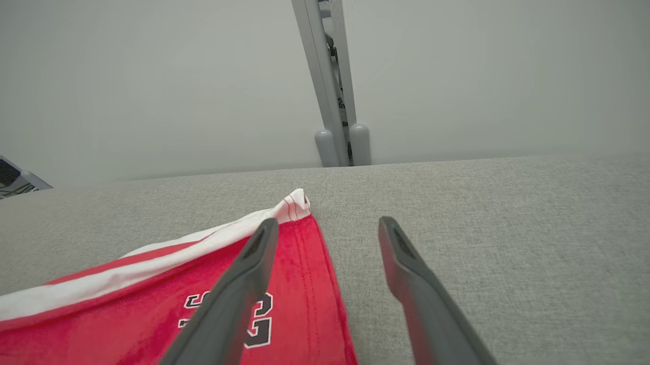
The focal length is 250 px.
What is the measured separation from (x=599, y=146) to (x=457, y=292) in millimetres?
481

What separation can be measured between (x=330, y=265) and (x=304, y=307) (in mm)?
36

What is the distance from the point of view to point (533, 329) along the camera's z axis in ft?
0.487

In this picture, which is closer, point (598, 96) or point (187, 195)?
point (187, 195)

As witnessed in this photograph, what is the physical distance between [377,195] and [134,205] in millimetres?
294

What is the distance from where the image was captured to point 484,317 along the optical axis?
157 millimetres

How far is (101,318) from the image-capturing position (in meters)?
0.175

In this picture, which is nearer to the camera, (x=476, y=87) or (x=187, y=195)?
(x=187, y=195)

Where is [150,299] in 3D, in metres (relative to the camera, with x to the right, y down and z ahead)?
(-0.132, 0.090, 0.185)

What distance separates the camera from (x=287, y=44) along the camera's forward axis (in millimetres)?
378

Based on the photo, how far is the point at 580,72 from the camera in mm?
342

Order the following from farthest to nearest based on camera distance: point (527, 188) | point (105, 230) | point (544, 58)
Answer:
point (544, 58) → point (105, 230) → point (527, 188)

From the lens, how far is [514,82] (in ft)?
1.211

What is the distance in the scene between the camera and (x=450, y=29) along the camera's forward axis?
331mm

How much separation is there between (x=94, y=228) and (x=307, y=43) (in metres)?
0.371

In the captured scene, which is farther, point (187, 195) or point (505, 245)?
point (187, 195)

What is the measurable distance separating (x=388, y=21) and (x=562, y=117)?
32.6cm

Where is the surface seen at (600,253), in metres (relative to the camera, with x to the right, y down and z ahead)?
(0.207, 0.054, 0.176)

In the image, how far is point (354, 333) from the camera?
6.31 inches

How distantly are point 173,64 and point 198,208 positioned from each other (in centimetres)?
28.9

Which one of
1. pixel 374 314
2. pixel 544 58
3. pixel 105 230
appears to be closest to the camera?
pixel 374 314

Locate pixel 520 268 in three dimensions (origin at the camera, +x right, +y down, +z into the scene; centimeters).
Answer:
(14.2, 6.3, 17.7)

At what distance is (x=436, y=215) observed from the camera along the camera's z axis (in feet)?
0.726
